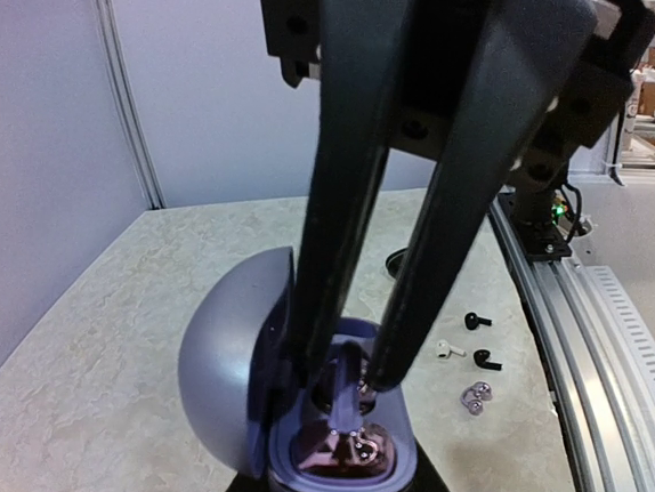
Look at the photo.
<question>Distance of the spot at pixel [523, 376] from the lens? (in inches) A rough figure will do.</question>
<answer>13</answer>
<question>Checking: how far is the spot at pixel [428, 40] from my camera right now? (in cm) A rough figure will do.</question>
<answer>8</answer>
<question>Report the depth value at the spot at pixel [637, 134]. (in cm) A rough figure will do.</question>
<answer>90</answer>
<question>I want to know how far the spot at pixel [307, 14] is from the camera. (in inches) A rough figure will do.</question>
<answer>4</answer>
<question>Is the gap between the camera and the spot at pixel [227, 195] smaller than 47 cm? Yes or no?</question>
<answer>no</answer>
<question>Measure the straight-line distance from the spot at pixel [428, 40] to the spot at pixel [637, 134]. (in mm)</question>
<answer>1278</answer>
